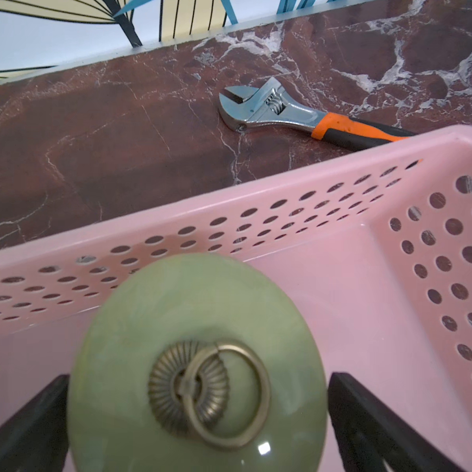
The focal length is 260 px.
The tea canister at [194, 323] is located 3.1 centimetres from the end effector's fingertips.
